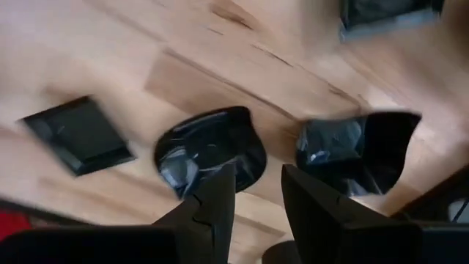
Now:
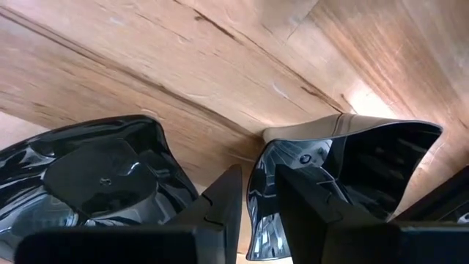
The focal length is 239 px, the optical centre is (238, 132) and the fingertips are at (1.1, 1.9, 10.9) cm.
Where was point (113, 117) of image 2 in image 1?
[225, 107]
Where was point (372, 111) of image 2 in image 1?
[382, 104]
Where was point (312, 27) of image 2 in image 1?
[336, 56]
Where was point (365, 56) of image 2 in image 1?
[374, 71]
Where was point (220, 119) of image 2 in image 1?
[279, 110]
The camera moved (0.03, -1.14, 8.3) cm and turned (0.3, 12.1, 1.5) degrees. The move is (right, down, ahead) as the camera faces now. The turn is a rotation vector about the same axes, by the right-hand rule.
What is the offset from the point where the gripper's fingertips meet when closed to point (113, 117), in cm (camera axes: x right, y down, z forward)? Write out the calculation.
In image 1: (225, 107)
Lens distortion: small
With the camera's turn undone = (225, 107) rotated by (-0.3, -12.1, -1.5) degrees = (172, 108)
Disparity in x = 172 − 113 = 59 px
Pixels from centre = 172 − 238 = -66 px
Depth = (focal length × move right − pixels from centre × move ahead) / disparity = (239 × 0.03 − (-66) × 8.3) / 59 = (7.17 − (-547.8)) / 59 = 554.97 / 59 = 9.4 cm
Right of the camera = (x − centre x) × depth / focal length = (113 − 238) × 9.4 / 239 = -4.9 cm
Down from the camera = (y − centre y) × depth / focal length = (117 − 132) × 9.4 / 239 = -0.6 cm
Offset = (right, down, depth) − fingertips = (-4.9, -0.6, 9.4) − (1.1, 1.9, 10.9) = (-6.0, -2.5, -1.5) cm
If I closed now, would that point be between the fingertips? no
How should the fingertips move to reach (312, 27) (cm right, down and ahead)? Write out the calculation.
In image 1: (336, 56)
Lens distortion: small
With the camera's turn undone = (336, 56) rotated by (-0.3, -12.1, -1.5) degrees = (279, 60)
Disparity in x = 279 − 312 = -33 px
Pixels from centre = 279 − 238 = 41 px
Depth = (focal length × move right − pixels from centre × move ahead) / disparity = (239 × 0.03 − 41 × 8.3) / (-33) = (7.17 − 340.3) / (-33) = -333.13 / (-33) = 10.1 cm
Right of the camera = (x − centre x) × depth / focal length = (312 − 238) × 10.1 / 239 = 3.1 cm
Down from the camera = (y − centre y) × depth / focal length = (27 − 132) × 10.1 / 239 = -4.4 cm
Offset = (right, down, depth) − fingertips = (3.1, -4.4, 10.1) − (1.1, 1.9, 10.9) = (2.0, -6.3, -0.8) cm
If I closed now, would that point be between the fingertips? no
